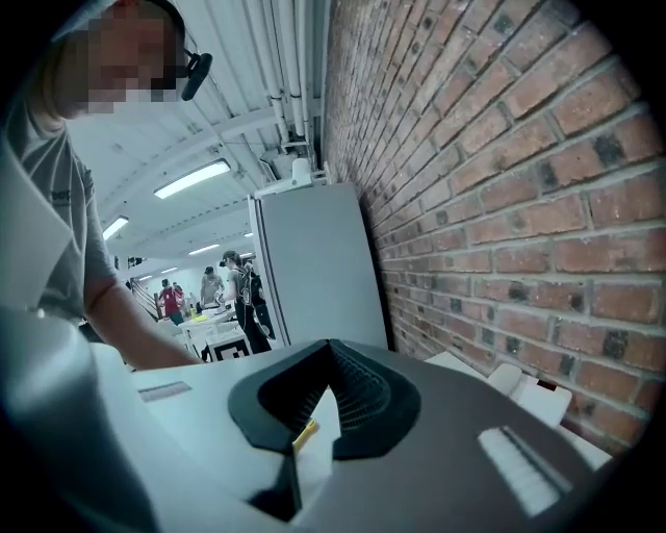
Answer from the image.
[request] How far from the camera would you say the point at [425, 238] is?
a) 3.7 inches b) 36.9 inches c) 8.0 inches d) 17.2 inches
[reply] d
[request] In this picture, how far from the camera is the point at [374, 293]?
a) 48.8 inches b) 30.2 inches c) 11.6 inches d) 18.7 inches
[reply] b
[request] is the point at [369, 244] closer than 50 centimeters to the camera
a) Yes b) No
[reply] b
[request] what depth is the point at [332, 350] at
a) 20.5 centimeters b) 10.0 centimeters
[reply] b
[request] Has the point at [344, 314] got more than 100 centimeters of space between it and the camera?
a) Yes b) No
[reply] b
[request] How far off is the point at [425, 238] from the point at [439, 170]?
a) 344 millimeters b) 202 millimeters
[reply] b
